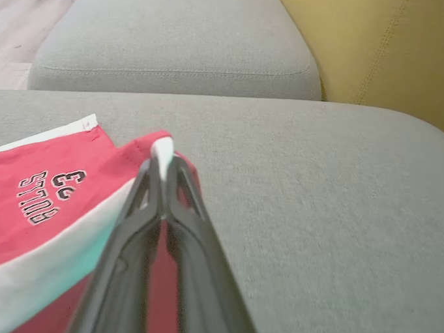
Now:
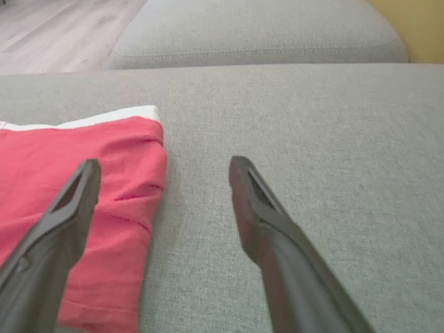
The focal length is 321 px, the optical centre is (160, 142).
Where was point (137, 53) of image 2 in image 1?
[59, 65]
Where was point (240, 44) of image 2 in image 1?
[164, 64]
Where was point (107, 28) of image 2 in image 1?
[45, 9]
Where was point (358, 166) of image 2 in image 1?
[236, 239]
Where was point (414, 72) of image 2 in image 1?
[312, 119]
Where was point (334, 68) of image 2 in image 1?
[241, 110]
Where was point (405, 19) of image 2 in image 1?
[322, 44]
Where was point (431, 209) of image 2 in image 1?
[290, 291]
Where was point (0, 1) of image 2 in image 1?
out of view
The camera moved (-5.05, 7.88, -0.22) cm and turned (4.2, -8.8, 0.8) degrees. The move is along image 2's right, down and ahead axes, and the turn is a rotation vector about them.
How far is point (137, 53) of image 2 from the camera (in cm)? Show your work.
Same point in image 1: (59, 65)
Lens distortion: small
Without the rotation = (59, 65) rotated by (-4.2, 8.8, -0.8) degrees = (111, 93)
Shift in y = 93 − 53 = 40 px
Pixels from centre = 93 − 142 = -49 px
Depth = (focal length × move down − pixels from centre × move ahead) ÷ shift = (321 × 7.88 − (-49) × (-0.22)) ÷ 40 = (2529.48 − 10.78) ÷ 40 = 2518.7 ÷ 40 = 63.0 cm
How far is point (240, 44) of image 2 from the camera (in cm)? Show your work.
Same point in image 1: (164, 64)
Lens distortion: small
Without the rotation = (164, 64) rotated by (-4.2, 8.8, -0.8) degrees = (212, 87)
Shift in y = 87 − 44 = 43 px
Pixels from centre = 87 − 142 = -55 px
Depth = (focal length × move down − pixels from centre × move ahead) ÷ shift = (321 × 7.88 − (-55) × (-0.22)) ÷ 43 = (2529.48 − 12.1) ÷ 43 = 2517.38 ÷ 43 = 58.5 cm
